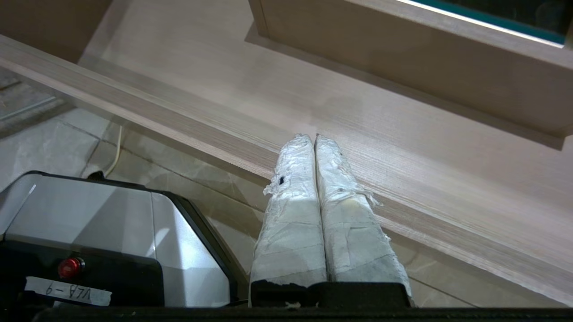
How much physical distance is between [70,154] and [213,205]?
0.368 metres

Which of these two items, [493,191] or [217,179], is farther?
[217,179]

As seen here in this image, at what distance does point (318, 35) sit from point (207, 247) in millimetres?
311

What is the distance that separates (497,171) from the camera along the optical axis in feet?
1.143

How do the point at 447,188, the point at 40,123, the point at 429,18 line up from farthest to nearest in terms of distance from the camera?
the point at 40,123, the point at 447,188, the point at 429,18

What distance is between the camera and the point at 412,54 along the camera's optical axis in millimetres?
326

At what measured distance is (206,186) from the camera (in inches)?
24.68

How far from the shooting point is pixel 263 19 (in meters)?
0.374

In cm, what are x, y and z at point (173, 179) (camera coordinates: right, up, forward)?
(-24.6, -4.0, 63.6)

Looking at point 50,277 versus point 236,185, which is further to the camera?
point 236,185

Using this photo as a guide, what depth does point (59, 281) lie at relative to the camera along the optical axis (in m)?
0.381

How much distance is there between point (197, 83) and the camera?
0.402 metres

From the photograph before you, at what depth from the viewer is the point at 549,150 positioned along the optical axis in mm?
348

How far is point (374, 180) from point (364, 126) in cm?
7.1

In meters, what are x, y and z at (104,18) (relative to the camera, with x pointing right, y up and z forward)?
(-0.277, 0.218, 0.441)

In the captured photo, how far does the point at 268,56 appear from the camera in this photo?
40.0 cm

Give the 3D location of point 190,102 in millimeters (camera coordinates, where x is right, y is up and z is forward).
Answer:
(-132, 81, 398)

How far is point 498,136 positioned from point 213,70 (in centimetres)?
37.9

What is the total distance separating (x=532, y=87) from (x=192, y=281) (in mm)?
456

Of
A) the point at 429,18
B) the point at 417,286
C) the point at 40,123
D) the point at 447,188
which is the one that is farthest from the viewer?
the point at 40,123

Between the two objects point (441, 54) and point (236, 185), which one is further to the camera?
point (236, 185)

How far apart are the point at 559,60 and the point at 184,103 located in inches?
16.27

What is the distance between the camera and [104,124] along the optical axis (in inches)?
26.92
